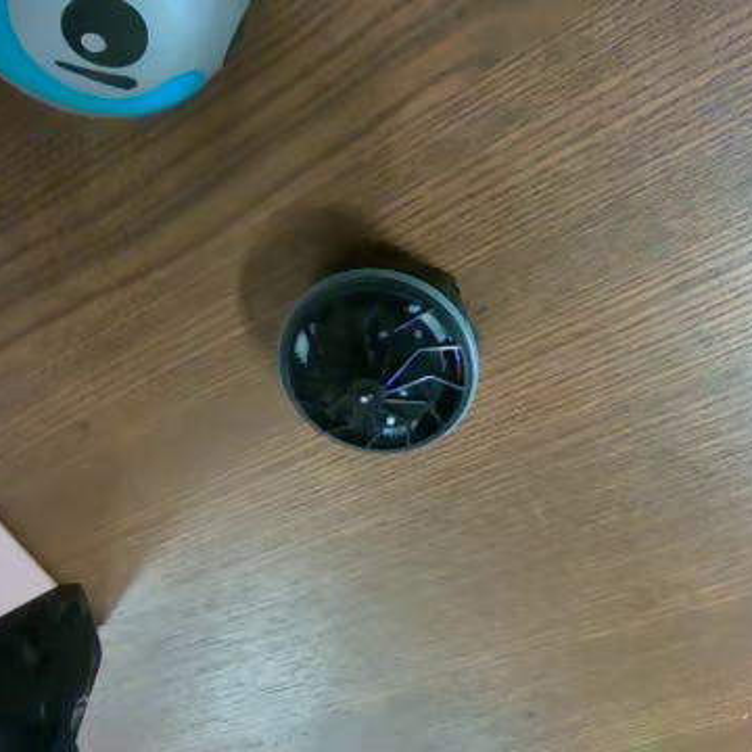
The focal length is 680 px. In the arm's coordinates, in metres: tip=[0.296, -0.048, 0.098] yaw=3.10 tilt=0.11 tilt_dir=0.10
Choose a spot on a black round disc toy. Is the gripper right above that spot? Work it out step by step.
Black round disc toy: at (379, 345)
Where the gripper would land: (460, 367)
Error right in the image ≈ -0.020 m
Error up in the image ≈ 0.005 m
Image right, in the arm's axes = (cos(yaw), sin(yaw)) = (cos(3.10), sin(3.10)) = (-0.999, 0.042)
Image up, in the arm's axes = (-sin(yaw), cos(yaw)) = (-0.042, -0.999)
Move = error right × image right + error up × image up = -0.020 × (-0.999, 0.042) + 0.005 × (-0.042, -0.999) = (0.020, -0.006) m
Goal = tip + move = (0.296, -0.048) + (0.020, -0.006) = (0.316, -0.054) m
Distance to move = √(0.020² + (-0.006)²) = 0.021 m
Lined up (within 0.02 m)? 0.021 ≥ 0.02, so no
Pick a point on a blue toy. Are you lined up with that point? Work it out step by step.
Blue toy: at (115, 59)
Where the gripper would land: (460, 367)
Error right in the image ≈ -0.063 m
Error up in the image ≈ 0.070 m
Image right, in the arm's axes = (cos(yaw), sin(yaw)) = (cos(3.10), sin(3.10)) = (-0.999, 0.042)
Image up, in the arm's axes = (-sin(yaw), cos(yaw)) = (-0.042, -0.999)
Move = error right × image right + error up × image up = -0.063 × (-0.999, 0.042) + 0.070 × (-0.042, -0.999) = (0.060, -0.073) m
Goal = tip + move = (0.296, -0.048) + (0.060, -0.073) = (0.356, -0.121) m
Distance to move = √(0.060² + (-0.073)²) = 0.094 m
Lined up (within 0.02 m)? 0.094 ≥ 0.02, so no
